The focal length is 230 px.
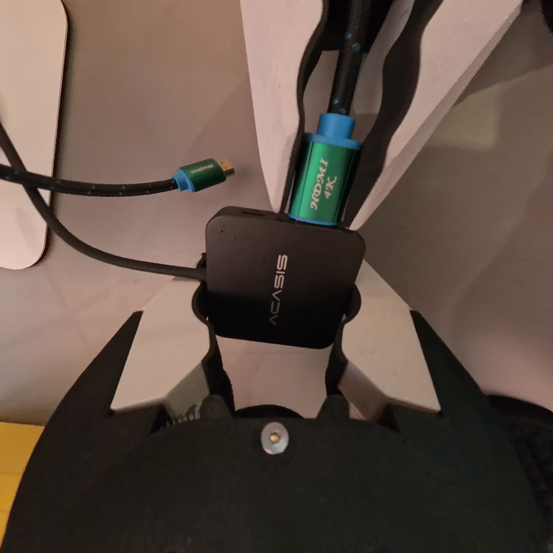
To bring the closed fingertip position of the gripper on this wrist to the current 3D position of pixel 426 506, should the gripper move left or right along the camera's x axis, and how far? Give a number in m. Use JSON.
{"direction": "right", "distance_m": 0.026}

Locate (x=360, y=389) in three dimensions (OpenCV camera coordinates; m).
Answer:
(0.024, 0.032, 0.065)

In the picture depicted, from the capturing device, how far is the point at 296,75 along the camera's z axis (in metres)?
0.061

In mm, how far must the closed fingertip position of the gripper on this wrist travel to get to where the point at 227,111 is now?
131

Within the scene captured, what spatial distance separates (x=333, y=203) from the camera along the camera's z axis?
80 mm

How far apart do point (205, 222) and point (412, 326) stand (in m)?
0.176

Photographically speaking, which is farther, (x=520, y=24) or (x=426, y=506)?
(x=520, y=24)

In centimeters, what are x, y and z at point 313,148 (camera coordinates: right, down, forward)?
(1.2, -4.0, 7.3)

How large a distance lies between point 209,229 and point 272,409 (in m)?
0.206

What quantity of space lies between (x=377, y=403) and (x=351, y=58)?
94 millimetres

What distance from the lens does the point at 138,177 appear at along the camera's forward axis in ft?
0.650

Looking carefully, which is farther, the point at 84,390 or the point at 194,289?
the point at 194,289

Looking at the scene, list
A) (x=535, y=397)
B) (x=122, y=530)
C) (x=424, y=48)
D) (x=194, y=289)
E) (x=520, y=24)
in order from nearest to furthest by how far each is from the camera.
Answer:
(x=122, y=530), (x=424, y=48), (x=194, y=289), (x=520, y=24), (x=535, y=397)

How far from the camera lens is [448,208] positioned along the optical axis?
19.7 cm

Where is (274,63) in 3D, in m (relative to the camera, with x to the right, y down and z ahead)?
(-0.001, -0.056, 0.061)

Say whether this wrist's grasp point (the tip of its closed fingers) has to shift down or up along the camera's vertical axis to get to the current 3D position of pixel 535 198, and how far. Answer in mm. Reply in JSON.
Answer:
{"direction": "up", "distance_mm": 50}

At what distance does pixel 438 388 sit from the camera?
0.204 feet

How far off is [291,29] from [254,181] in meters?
0.142

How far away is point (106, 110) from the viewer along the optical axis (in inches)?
7.49

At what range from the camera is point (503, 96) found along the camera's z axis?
7.22 inches

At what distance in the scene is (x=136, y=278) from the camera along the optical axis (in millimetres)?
211

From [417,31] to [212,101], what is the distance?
0.579ft

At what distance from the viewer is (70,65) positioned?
186 mm

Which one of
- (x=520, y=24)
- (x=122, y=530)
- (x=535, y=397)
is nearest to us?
(x=122, y=530)

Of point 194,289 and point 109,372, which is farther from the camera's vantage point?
point 194,289

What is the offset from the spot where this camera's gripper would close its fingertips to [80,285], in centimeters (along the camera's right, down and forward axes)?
(-18.0, 2.4, 6.1)

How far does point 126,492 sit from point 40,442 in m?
0.028
